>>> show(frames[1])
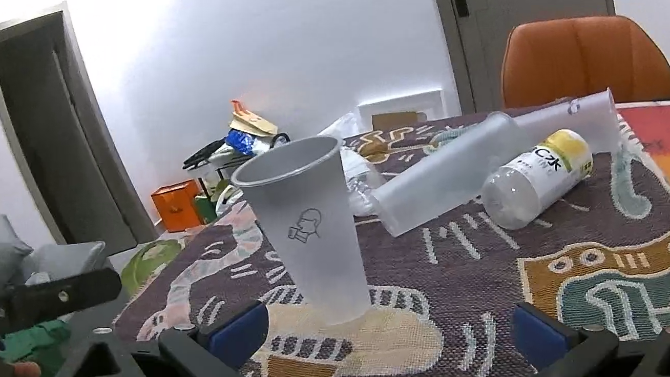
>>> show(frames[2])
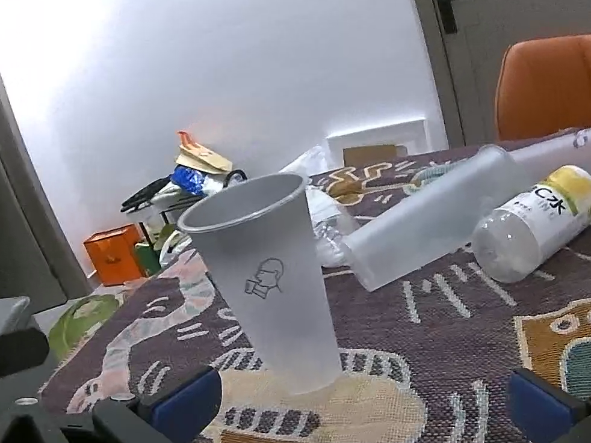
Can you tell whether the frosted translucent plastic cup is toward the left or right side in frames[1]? Right.
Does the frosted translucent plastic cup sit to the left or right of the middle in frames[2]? Right.
